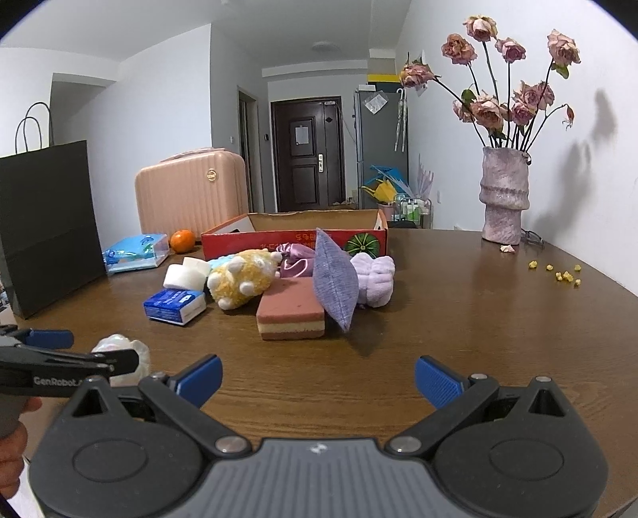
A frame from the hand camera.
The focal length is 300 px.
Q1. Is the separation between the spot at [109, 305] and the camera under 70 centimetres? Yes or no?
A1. yes

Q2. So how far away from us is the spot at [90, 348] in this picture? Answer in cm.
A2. About 29.4 centimetres from the camera.

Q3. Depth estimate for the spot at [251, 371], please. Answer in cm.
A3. Around 26.5 centimetres.

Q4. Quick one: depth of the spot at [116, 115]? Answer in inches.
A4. I'd say 97.4 inches.

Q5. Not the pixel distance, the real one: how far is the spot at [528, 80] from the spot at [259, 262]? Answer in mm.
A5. roughly 1018 millimetres

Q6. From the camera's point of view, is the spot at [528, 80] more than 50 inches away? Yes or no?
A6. no

